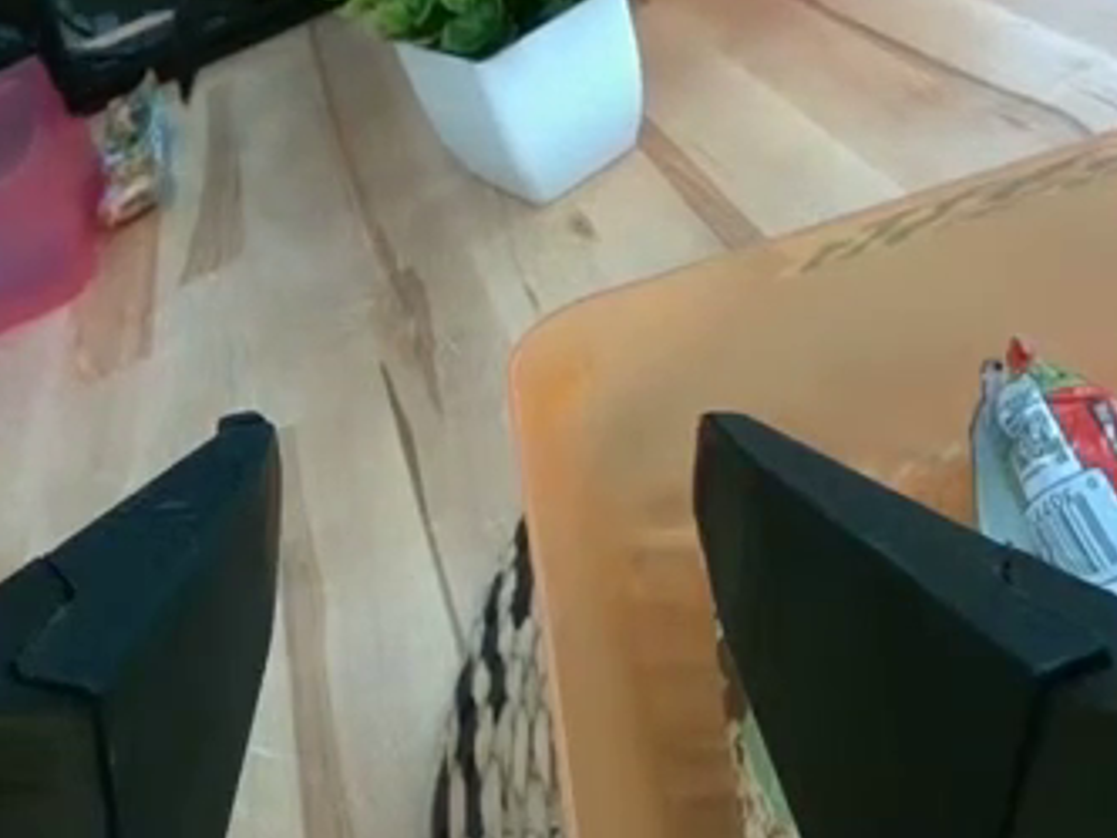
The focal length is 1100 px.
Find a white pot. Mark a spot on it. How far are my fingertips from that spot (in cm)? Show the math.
Where the fingertips would meet: at (513, 468), depth ≈ 10.9 cm
White pot: at (536, 109), depth ≈ 38.6 cm
Forward = object depth − fingertip depth = 38.6 − 10.9 = 27.7 cm
Right of the fingertips ≈ 3.5 cm
Down from the fingertips ≈ -7.9 cm
Total distance = √(forward² + right² + down²) = √(27.7² + 3.5² + (-7.9)²) = 29.0 cm
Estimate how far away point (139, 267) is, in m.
0.51
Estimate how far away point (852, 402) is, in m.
0.24
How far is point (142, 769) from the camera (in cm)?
6.7
